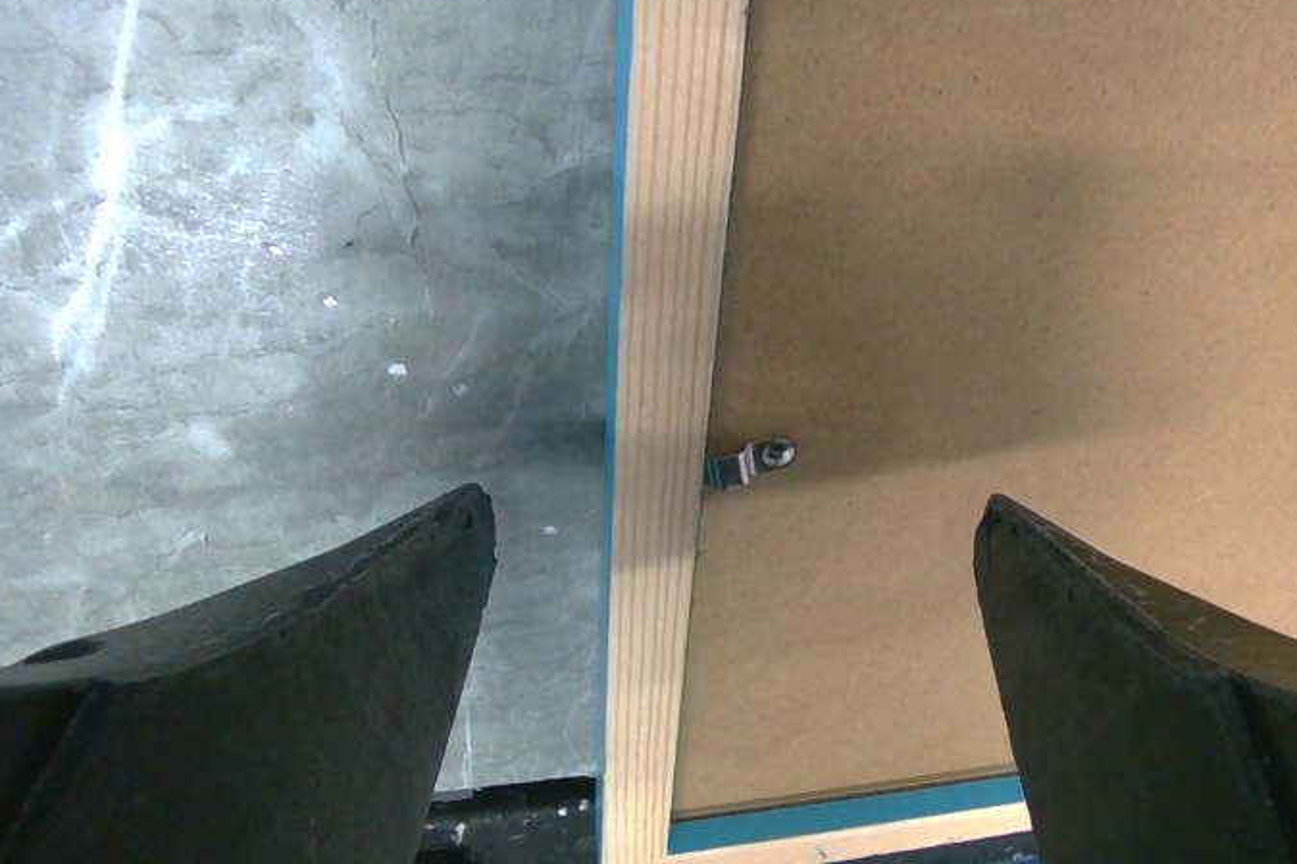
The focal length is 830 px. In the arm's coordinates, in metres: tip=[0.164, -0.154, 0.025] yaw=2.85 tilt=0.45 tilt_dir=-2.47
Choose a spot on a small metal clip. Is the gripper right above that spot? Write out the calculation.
Small metal clip: at (766, 455)
Where the gripper would land: (717, 463)
Error right in the image ≈ 0.009 m
Error up in the image ≈ 0.001 m
Image right, in the arm's axes = (cos(yaw), sin(yaw)) = (cos(2.85), sin(2.85)) = (-0.958, 0.287)
Image up, in the arm's axes = (-sin(yaw), cos(yaw)) = (-0.287, -0.958)
Move = error right · image right + error up · image up = 0.009 · (-0.958, 0.287) + 0.001 · (-0.287, -0.958) = (-0.009, 0.002) m
Target = tip + move = (0.164, -0.154) + (-0.009, 0.002) = (0.155, -0.152) m
Distance to move = √((-0.009)² + 0.002²) = 0.009 m
Lined up (within 0.02 m)? 0.009 < 0.02, so yes
